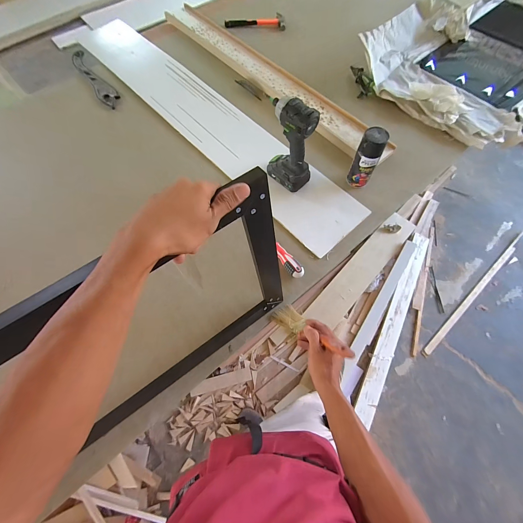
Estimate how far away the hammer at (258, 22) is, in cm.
115.7
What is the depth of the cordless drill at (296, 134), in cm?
68.1
